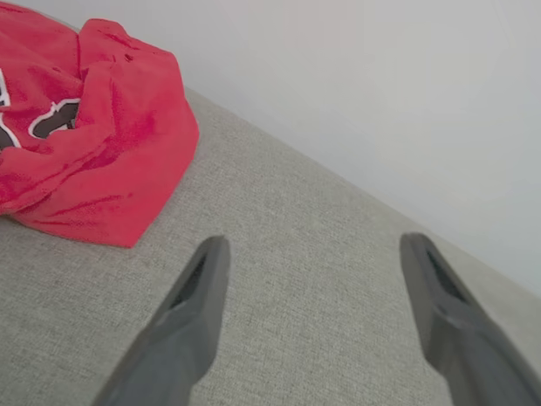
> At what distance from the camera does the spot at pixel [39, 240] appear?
About 22.7 centimeters from the camera.
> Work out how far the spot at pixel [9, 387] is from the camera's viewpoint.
17.9 centimeters.
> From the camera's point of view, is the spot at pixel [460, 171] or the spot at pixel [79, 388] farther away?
My answer is the spot at pixel [460, 171].
